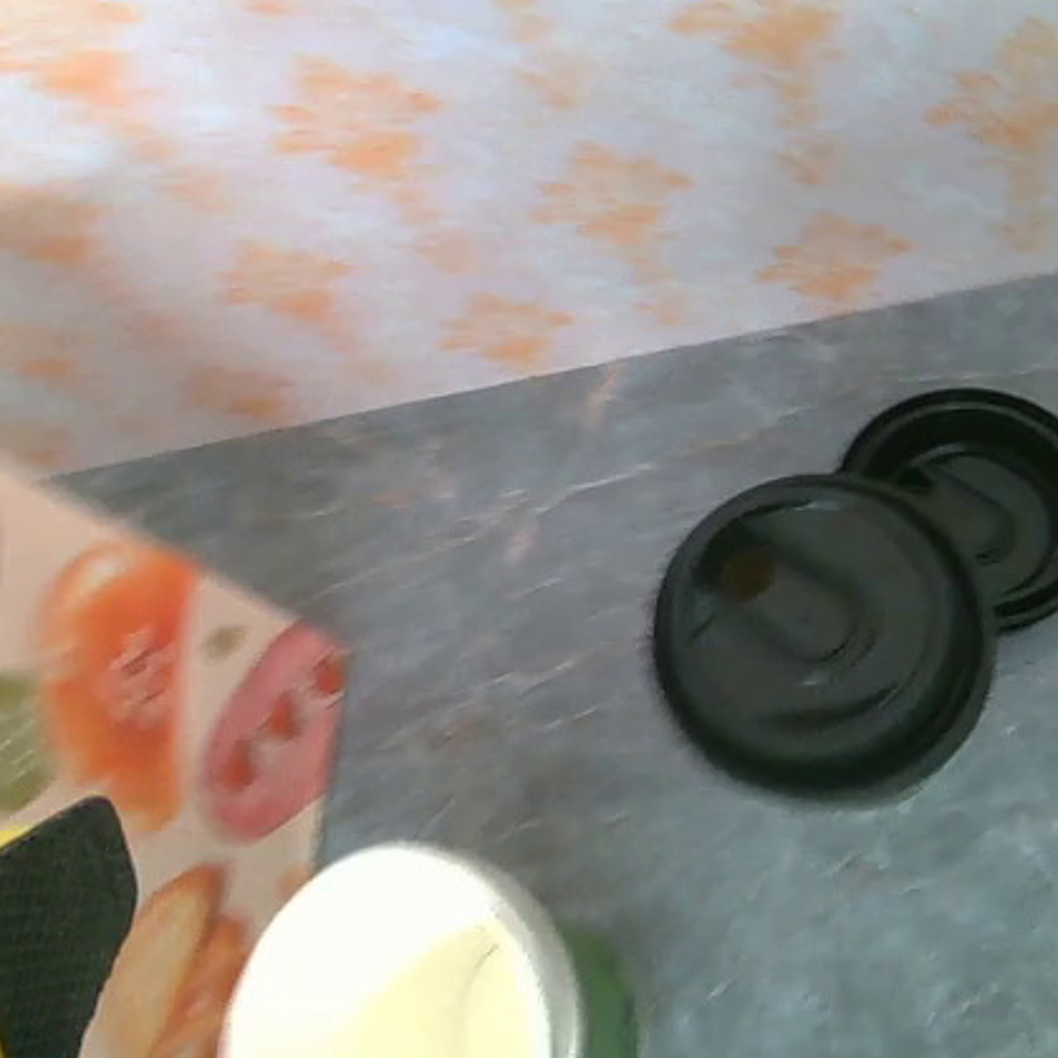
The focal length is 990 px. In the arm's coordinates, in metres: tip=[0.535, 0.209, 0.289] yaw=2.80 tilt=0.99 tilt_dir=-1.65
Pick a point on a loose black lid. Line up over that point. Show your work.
Loose black lid: pixel (1011, 488)
Spot straight below the gripper: (894, 974)
Gap right in the image ≈ 0.065 m
Gap up in the image ≈ 0.156 m
Image right, in the arm's axes = (cos(yaw), sin(yaw)) = (cos(2.80), sin(2.80)) = (-0.942, 0.335)
Image up, in the arm's axes = (-sin(yaw), cos(yaw)) = (-0.335, -0.942)
Move = gap right * image right + gap up * image up = 0.065 * (-0.942, 0.335) + 0.156 * (-0.335, -0.942) = (-0.113, -0.125) m
Target = tip + move = (0.535, 0.209) + (-0.113, -0.125) = (0.422, 0.084) m
Length of the move = sqrt((-0.113)^2 + (-0.125)^2) = 0.169 m
Lined up before moving (within 0.02 m)? 0.169 >= 0.02, so no
